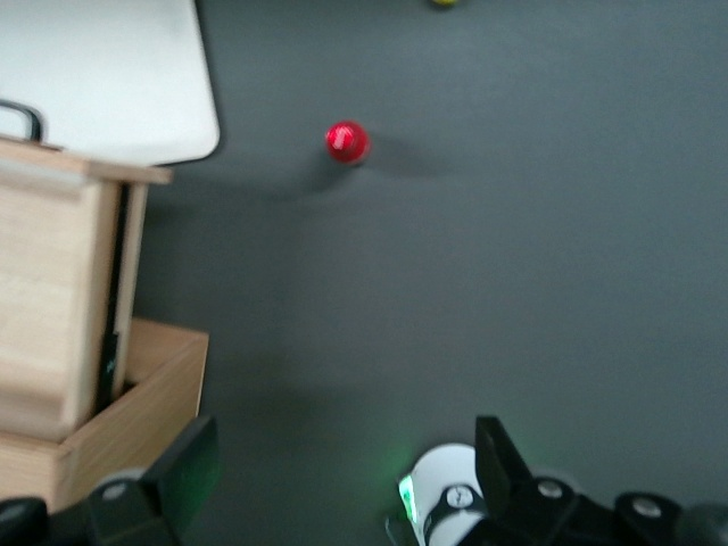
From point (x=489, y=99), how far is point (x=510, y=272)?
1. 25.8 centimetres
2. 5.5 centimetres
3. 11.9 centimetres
1.
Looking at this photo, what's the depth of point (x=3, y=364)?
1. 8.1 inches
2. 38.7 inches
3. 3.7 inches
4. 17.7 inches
4.
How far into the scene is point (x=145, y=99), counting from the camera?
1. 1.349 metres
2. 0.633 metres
2.
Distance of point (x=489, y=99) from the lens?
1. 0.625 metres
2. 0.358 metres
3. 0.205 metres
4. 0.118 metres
1.
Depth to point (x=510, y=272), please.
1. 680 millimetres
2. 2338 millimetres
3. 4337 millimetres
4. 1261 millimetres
1.
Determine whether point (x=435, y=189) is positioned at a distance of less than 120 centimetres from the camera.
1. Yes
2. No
1.
